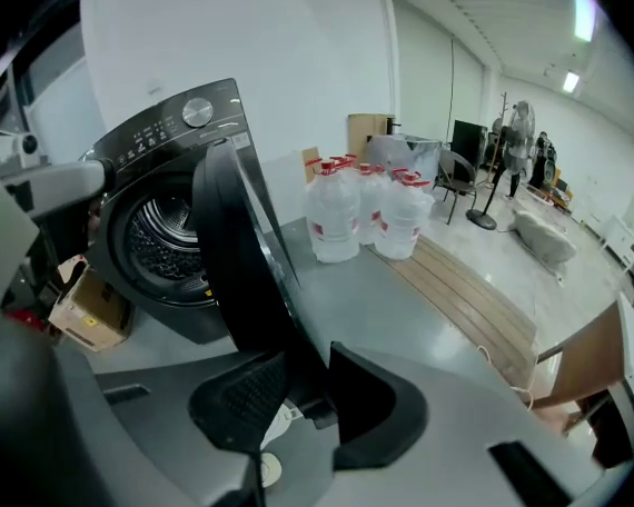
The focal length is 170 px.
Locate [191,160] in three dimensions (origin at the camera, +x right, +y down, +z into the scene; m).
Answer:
(-0.289, -0.220, 0.311)

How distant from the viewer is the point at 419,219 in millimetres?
840

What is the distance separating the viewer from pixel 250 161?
395 millimetres

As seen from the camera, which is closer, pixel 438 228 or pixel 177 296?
pixel 177 296

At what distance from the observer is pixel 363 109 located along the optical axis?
1.268 metres

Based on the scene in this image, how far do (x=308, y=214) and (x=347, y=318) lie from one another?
0.539m

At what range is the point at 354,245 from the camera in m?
0.945

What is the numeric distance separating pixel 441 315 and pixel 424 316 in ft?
0.534

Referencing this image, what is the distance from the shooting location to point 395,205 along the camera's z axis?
0.858 metres

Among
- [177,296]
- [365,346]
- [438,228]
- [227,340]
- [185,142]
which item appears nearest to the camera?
[185,142]

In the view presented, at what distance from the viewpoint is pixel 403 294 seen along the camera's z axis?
779 mm

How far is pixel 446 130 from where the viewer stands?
7.191 ft

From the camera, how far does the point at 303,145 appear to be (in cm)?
124.2

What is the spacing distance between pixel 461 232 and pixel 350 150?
142.4 centimetres

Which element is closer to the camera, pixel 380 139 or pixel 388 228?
pixel 388 228

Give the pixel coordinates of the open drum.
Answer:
(164, 237)

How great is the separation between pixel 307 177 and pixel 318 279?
84.9cm

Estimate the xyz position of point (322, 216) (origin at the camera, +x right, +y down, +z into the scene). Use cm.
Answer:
(2.4, -17.9, 79.6)
